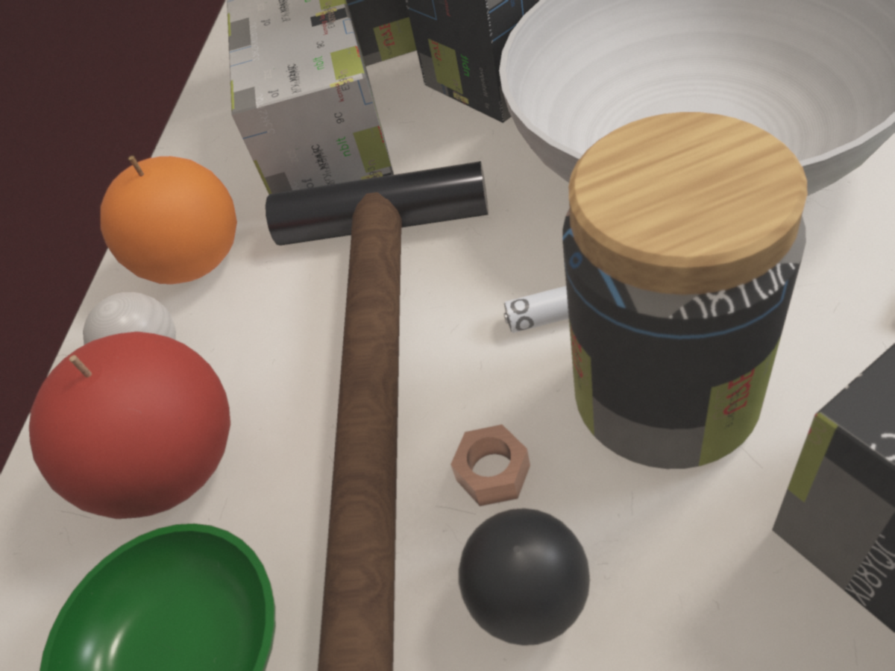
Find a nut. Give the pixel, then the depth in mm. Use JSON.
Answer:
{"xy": [484, 447], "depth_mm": 299}

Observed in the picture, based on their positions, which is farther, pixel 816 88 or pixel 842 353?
pixel 816 88

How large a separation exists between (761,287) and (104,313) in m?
0.269

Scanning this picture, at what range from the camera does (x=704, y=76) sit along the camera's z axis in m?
0.418

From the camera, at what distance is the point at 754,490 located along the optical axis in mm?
276

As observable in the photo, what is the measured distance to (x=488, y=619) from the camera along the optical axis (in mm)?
235

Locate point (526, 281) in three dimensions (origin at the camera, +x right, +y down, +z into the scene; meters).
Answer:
(0.037, -0.025, 0.357)

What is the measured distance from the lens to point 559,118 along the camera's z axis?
0.401 meters

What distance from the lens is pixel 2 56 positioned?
2.137 meters

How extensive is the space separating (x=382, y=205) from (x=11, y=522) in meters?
0.215

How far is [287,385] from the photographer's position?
13.53 inches

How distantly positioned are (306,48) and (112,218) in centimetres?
12.9

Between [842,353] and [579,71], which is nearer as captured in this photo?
[842,353]

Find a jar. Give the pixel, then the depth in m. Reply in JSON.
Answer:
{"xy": [680, 282], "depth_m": 0.206}

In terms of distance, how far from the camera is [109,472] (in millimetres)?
268

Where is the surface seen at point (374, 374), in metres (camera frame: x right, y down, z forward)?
(-0.029, 0.016, 0.308)

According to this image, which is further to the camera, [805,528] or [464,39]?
[464,39]

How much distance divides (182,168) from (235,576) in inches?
7.68

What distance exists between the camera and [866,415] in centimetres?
20.3
